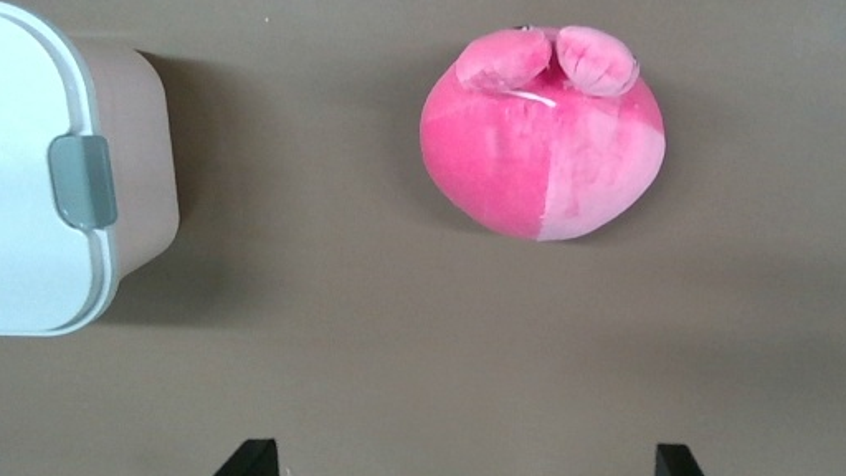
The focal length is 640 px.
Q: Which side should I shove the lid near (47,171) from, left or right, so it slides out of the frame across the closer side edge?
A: Right
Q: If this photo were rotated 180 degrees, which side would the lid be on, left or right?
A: Right
